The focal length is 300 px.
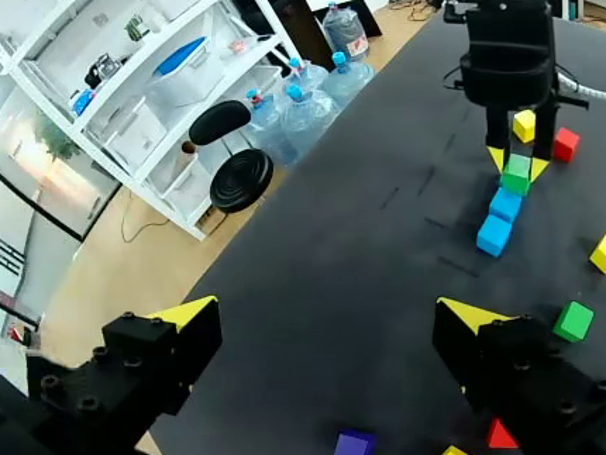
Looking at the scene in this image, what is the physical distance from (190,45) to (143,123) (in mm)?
460

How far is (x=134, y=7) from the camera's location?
114.0 cm

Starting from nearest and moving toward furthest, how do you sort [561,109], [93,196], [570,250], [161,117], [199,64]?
[570,250]
[561,109]
[199,64]
[161,117]
[93,196]

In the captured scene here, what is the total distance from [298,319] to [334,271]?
0.251ft

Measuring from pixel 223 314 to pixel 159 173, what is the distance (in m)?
1.35

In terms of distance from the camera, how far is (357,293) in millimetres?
342

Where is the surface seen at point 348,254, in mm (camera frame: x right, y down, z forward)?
(58, 34, 372)

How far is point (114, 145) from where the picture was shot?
112.6 centimetres

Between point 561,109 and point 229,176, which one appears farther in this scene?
point 229,176

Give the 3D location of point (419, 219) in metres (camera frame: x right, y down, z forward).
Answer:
(0.144, -0.009, 0.349)

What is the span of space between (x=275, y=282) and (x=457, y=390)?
267mm

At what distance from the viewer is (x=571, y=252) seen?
0.749 ft

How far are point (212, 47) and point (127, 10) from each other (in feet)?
2.20

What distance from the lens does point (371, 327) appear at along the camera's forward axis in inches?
12.35

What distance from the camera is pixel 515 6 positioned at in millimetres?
123

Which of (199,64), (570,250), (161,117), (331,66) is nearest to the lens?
(570,250)

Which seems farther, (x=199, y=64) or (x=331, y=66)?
(x=331, y=66)

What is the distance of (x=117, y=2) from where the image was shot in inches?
41.52

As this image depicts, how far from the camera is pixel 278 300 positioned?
0.39 meters

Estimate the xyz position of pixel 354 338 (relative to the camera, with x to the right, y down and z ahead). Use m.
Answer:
(0.056, 0.127, 0.317)

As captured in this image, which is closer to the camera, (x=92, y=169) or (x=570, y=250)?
(x=570, y=250)

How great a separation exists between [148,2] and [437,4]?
7.189ft

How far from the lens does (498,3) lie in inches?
5.17
